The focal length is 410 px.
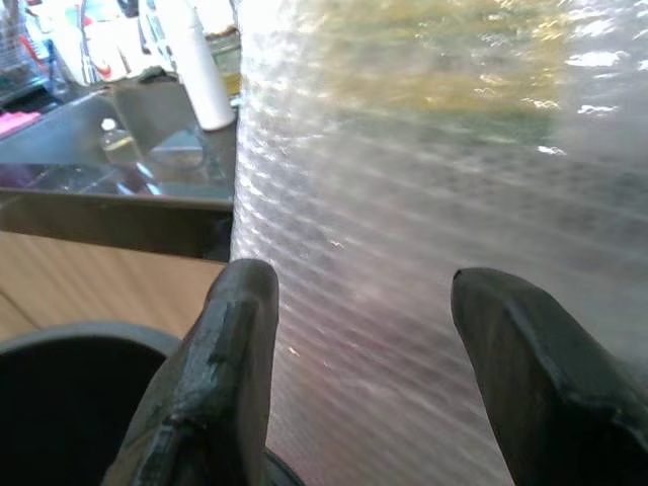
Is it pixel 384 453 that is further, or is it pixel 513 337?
pixel 384 453

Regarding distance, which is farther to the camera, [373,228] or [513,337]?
[373,228]

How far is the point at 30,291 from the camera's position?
99.6 cm

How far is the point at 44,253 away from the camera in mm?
905

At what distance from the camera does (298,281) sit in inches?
6.02

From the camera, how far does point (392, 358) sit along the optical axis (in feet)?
0.516

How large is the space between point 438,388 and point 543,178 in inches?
3.09

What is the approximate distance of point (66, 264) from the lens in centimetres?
89.6

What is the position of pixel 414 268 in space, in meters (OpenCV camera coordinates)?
(0.028, 0.008, 0.134)

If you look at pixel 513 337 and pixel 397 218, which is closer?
pixel 513 337

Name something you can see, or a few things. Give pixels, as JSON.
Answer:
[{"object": "white bottle", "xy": [197, 66]}]

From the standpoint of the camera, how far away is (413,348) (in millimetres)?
150

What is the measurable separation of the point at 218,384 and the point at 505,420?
0.172 ft

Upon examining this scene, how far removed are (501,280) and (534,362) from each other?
0.021 metres

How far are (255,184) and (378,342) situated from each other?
77 millimetres

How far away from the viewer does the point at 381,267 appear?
141mm

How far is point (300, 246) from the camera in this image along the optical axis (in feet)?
0.482

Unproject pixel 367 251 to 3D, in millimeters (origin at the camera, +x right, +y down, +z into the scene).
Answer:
(13, 3, 139)
